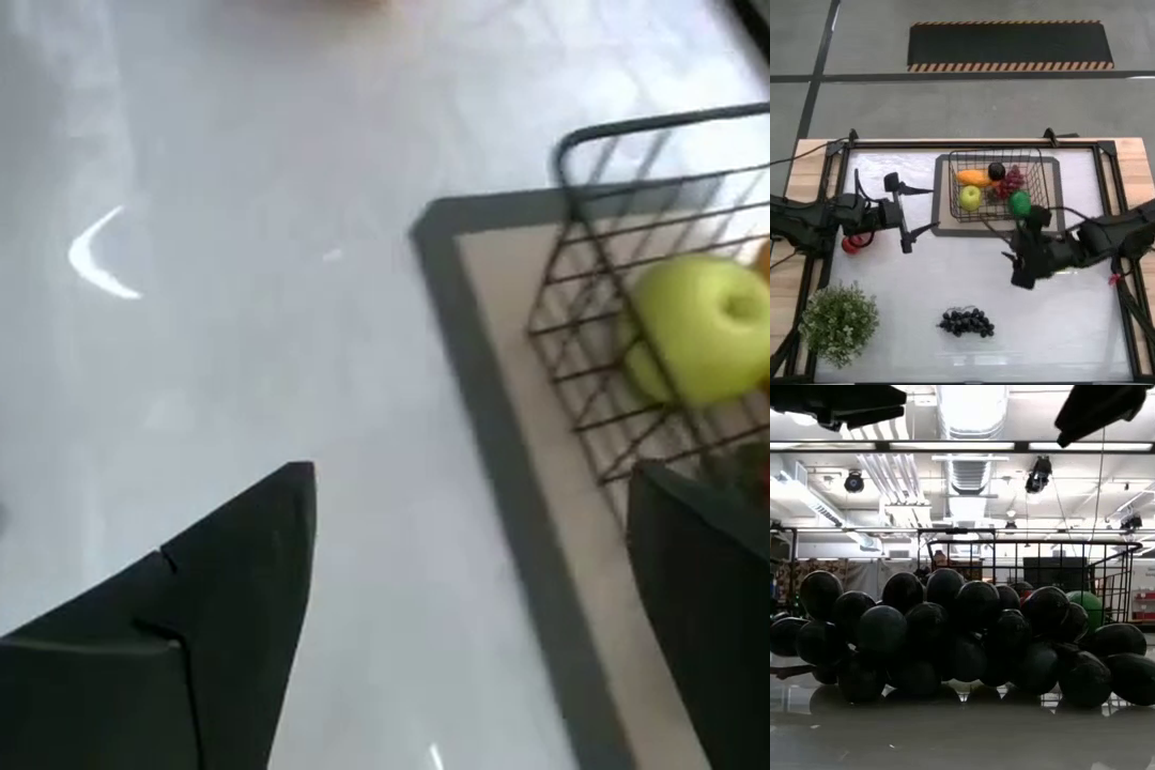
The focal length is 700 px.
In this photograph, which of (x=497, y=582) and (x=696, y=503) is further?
(x=497, y=582)

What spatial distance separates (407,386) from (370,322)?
0.038m

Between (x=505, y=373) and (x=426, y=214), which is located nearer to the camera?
(x=505, y=373)

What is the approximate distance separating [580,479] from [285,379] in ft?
0.480

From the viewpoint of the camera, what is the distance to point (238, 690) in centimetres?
7.4

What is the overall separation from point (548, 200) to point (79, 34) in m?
0.277

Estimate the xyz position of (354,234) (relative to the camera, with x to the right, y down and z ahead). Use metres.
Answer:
(-0.016, -0.079, 0.369)

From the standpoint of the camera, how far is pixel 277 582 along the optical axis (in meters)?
0.085

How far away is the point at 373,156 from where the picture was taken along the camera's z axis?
15.46 inches

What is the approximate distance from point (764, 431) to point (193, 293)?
0.296 metres

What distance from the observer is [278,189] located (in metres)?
0.374

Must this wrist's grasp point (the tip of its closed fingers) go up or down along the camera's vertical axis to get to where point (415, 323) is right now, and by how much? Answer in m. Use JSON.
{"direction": "up", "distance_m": 0.049}

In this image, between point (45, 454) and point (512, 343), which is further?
point (512, 343)

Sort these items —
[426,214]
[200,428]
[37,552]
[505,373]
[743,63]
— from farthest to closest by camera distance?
[743,63] → [426,214] → [505,373] → [200,428] → [37,552]

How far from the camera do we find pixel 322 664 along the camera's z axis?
0.919 ft

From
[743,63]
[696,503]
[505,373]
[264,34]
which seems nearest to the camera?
[696,503]

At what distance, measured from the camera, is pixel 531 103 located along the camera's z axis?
431mm

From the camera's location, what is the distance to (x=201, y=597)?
67 mm

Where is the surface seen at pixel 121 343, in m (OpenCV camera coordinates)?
(-0.119, -0.019, 0.324)

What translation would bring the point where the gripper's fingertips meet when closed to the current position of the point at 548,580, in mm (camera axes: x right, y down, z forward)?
(56, 68, 199)

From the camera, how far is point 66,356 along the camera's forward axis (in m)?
0.318

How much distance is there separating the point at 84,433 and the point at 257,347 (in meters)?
0.083

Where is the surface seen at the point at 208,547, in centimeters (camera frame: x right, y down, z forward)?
(-1.9, 1.8, 7.8)

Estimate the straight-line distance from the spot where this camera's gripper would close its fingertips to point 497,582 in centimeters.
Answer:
20.9

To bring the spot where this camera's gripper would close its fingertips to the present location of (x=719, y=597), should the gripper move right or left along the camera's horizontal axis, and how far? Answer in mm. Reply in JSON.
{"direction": "right", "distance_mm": 22}

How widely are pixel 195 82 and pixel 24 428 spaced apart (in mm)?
214

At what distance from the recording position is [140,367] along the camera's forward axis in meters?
0.321
